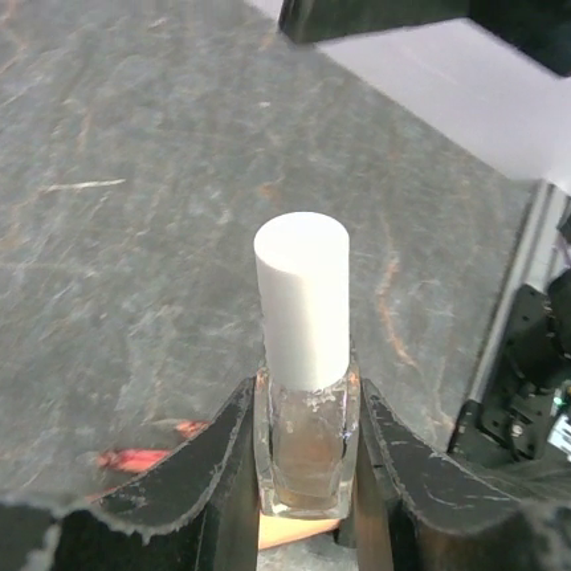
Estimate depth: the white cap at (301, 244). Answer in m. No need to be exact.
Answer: I'd estimate 0.09m.
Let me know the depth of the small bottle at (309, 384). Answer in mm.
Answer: Its depth is about 107mm.
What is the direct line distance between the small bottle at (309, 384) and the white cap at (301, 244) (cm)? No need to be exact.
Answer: Approximately 3cm.
